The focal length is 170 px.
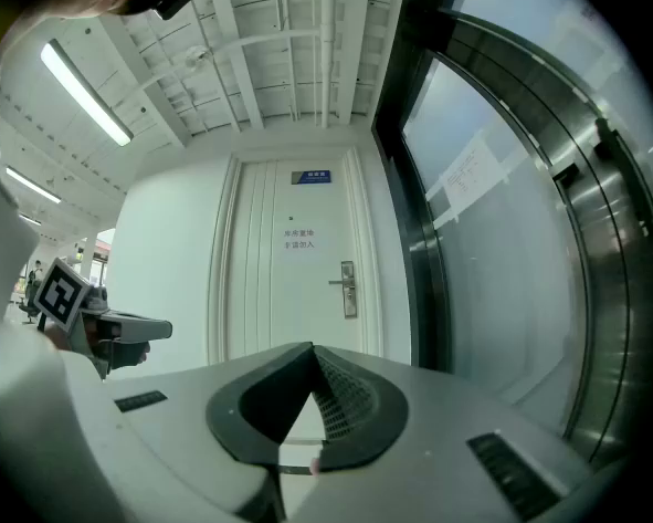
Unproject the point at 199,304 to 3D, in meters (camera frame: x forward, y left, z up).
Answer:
(0.854, 0.781, -0.267)

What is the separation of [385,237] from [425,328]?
0.604 meters

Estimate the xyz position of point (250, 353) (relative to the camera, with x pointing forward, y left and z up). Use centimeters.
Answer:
(85.0, 44.3, -54.1)

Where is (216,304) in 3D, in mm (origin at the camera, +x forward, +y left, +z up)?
(866, 659, -259)

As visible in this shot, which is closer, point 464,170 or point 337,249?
point 464,170

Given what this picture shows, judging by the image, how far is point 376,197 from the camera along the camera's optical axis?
1.110 m

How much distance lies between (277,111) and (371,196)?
128.1 cm

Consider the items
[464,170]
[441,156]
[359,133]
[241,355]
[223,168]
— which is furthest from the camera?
[359,133]

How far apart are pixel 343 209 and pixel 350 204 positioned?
0.215ft

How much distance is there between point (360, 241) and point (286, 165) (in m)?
0.835

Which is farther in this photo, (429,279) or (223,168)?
(223,168)

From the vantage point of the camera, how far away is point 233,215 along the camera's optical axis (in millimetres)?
1045

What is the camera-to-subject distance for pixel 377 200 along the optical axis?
3.620ft

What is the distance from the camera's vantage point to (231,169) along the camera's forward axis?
109.5 cm

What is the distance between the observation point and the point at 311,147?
1199 mm

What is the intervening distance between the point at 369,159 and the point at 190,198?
1.452 meters

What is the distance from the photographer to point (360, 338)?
906mm

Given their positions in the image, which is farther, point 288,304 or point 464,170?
point 288,304

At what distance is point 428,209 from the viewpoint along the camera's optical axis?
910mm

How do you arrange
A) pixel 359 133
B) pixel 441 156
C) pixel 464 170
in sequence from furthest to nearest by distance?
pixel 359 133
pixel 441 156
pixel 464 170

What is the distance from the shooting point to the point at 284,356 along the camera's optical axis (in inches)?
3.40

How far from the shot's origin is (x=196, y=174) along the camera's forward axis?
3.574ft

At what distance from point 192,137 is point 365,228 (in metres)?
1.998
